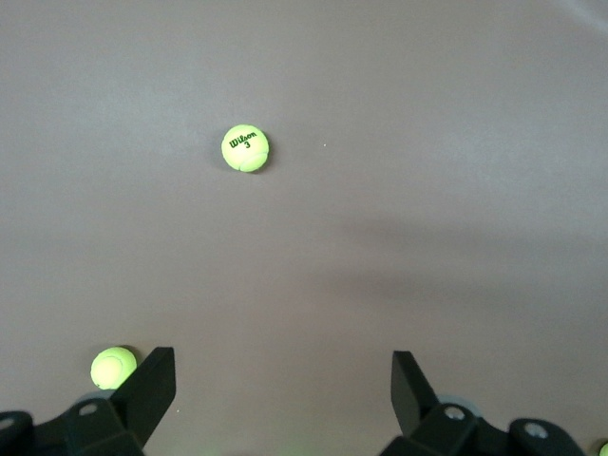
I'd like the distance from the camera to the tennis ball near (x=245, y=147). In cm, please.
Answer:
52.2cm
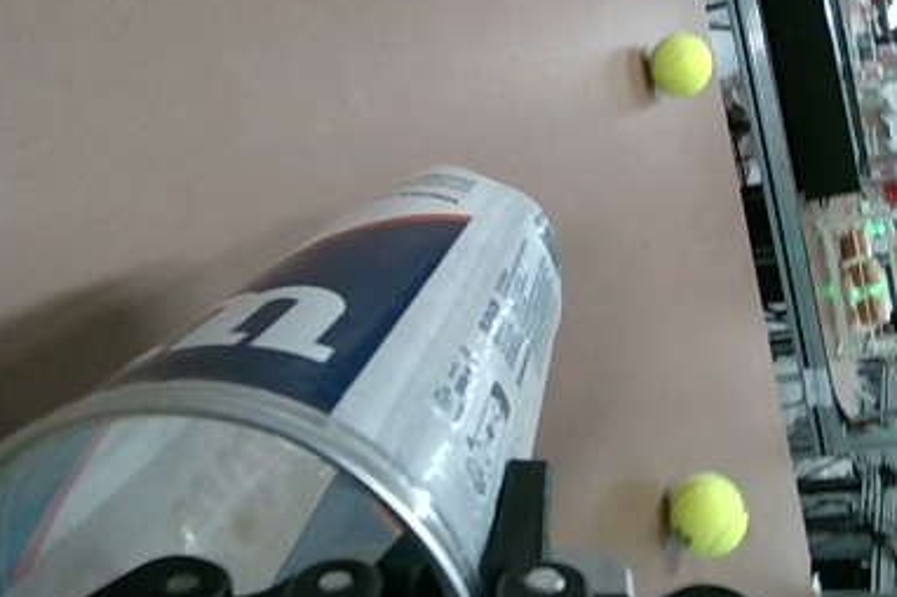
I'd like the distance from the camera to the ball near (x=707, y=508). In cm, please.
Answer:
75.6cm
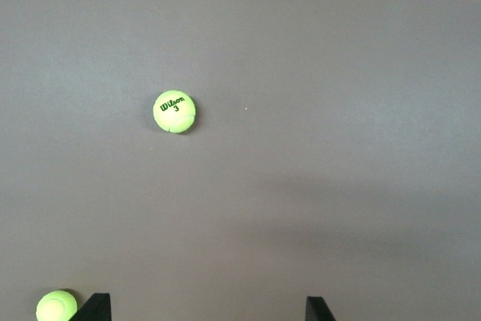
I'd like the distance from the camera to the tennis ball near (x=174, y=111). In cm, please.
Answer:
52.0cm
